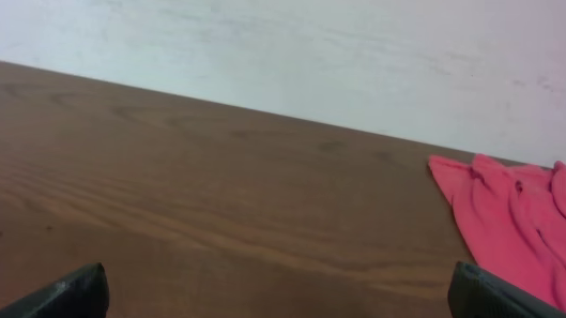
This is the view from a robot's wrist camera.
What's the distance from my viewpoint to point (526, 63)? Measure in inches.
20.7 inches
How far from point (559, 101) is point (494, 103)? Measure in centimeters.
9.3 centimeters
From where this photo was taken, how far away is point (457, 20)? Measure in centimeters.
50.9 centimeters
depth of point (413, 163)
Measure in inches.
21.3 inches
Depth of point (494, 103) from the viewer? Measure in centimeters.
55.8 centimeters
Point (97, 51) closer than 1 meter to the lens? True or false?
True
